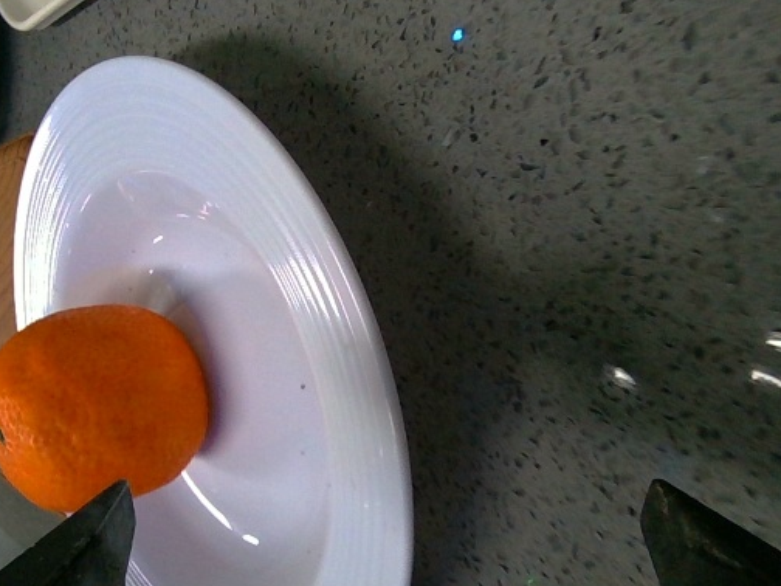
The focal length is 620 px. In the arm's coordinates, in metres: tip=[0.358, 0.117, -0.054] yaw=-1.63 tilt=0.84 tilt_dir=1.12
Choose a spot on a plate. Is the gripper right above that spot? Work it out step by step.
Plate: pixel (163, 202)
Going straight down, the gripper lands at: (543, 418)
Gap right in the picture ≈ -0.122 m
Gap up in the picture ≈ 0.047 m
Picture right, in the arm's axes = (cos(yaw), sin(yaw)) = (cos(-1.63), sin(-1.63)) = (-0.059, -0.998)
Picture up, in the arm's axes = (-sin(yaw), cos(yaw)) = (0.998, -0.059)
Move = gap right · picture right + gap up · picture up = -0.122 · (-0.059, -0.998) + 0.047 · (0.998, -0.059) = (0.054, 0.119) m
Target = tip + move = (0.358, 0.117) + (0.054, 0.119) = (0.412, 0.236) m
Distance to move = √(0.054² + 0.119²) = 0.131 m
Lined up (within 0.02 m)? 0.131 ≥ 0.02, so no
